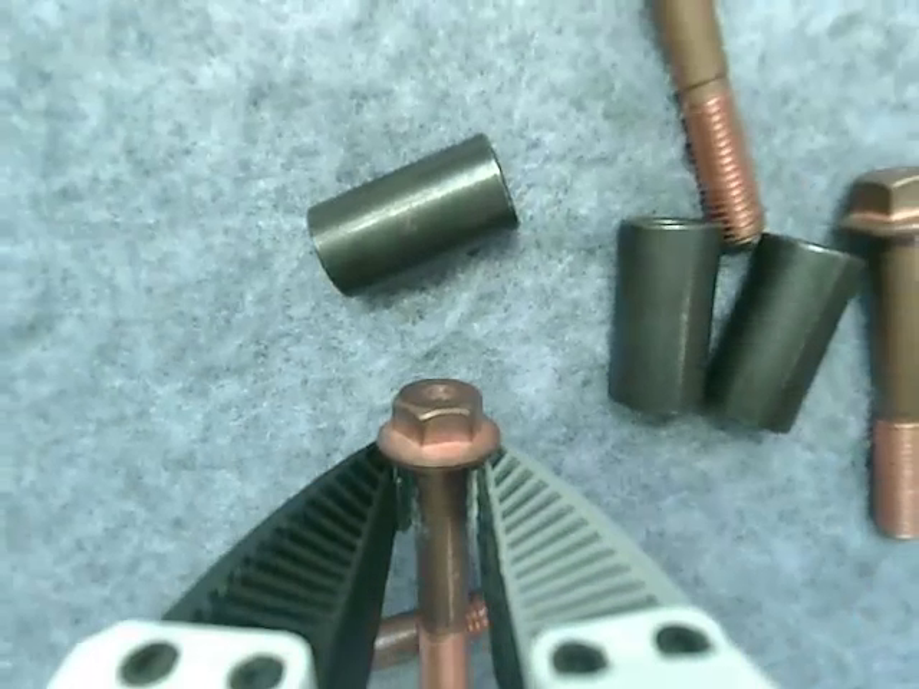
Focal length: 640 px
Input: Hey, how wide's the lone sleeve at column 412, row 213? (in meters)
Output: 0.016m.
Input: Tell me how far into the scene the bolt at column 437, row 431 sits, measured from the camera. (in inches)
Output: 4.2in.
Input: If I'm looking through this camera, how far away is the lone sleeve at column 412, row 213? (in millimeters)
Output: 110mm.
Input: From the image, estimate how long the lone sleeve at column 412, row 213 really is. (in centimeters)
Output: 3.4cm.
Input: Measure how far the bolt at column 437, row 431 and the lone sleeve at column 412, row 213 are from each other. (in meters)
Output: 0.037m.
